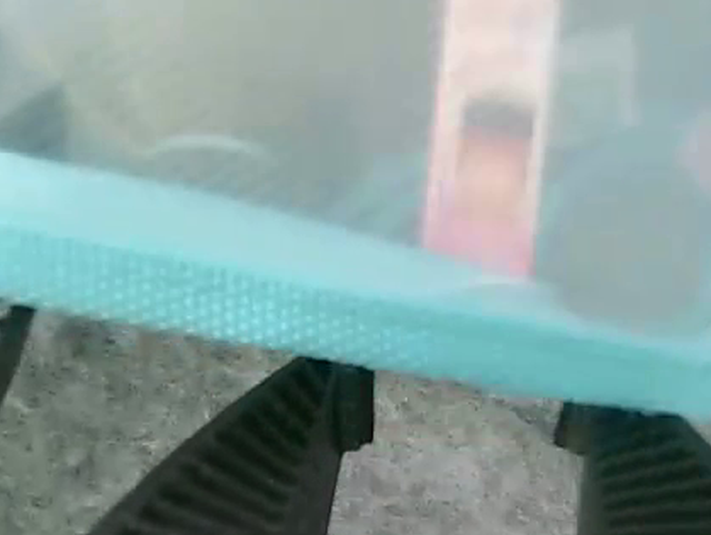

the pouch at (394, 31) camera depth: 0.152 meters.
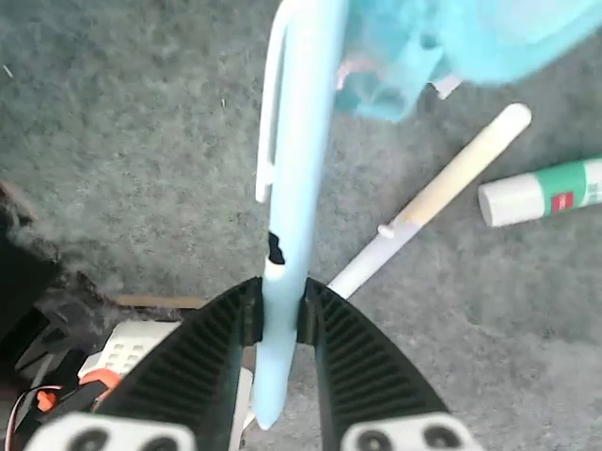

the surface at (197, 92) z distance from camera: 0.180 meters.
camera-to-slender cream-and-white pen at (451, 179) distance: 0.186 meters.
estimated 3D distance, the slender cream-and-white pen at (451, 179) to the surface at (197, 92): 0.116 meters.
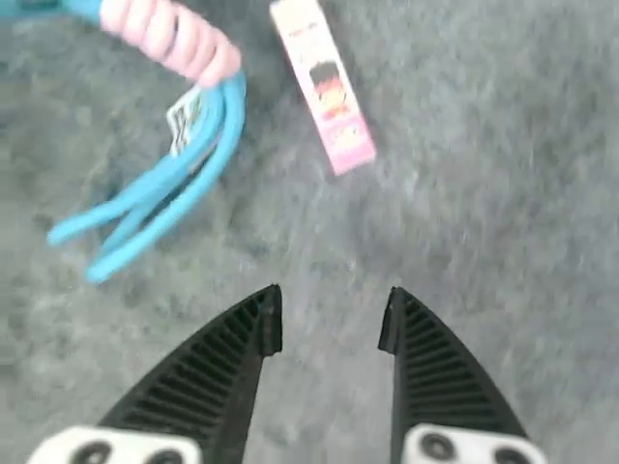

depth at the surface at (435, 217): 0.181 meters.
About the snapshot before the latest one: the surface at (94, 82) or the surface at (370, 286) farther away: The surface at (370, 286).
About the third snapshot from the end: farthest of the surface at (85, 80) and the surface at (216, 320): The surface at (85, 80).
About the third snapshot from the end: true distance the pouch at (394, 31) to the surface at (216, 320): 0.078 meters.
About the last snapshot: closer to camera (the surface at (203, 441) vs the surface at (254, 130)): The surface at (203, 441).
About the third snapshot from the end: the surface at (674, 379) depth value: 0.104 meters.
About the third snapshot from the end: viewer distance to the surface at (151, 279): 0.100 meters.
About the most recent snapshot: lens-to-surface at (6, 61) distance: 0.152 meters.
